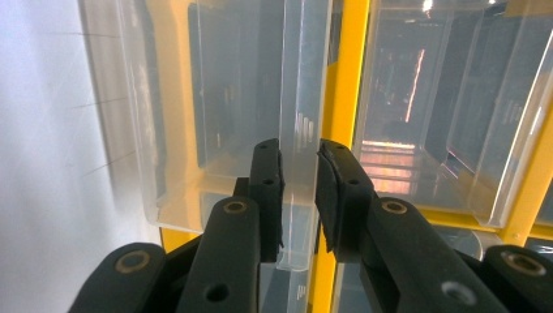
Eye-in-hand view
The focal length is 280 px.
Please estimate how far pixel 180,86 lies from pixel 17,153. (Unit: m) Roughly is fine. 0.08 metres
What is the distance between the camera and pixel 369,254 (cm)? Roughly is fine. 7 centimetres
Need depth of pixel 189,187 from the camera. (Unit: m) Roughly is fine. 0.18 metres
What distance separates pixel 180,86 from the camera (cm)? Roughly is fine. 16 centimetres
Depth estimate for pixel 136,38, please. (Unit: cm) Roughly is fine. 13 centimetres
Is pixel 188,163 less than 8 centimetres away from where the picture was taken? No
